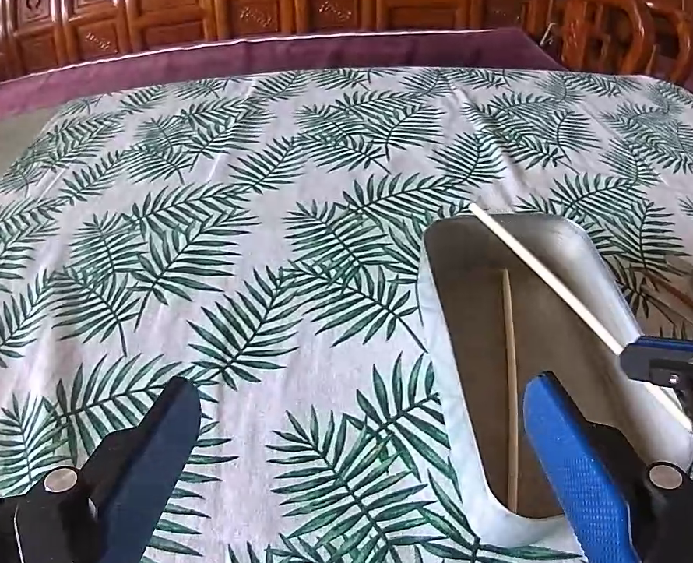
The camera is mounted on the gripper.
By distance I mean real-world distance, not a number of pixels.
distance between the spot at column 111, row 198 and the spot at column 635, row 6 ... 0.949 m
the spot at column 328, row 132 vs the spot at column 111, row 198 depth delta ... 0.077 m
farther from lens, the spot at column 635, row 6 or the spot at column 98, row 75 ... The spot at column 98, row 75
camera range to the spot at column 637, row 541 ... 0.063 m
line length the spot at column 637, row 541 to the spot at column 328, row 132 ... 0.514 m
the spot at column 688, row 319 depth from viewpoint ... 0.319 m
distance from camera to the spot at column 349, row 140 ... 0.511 m
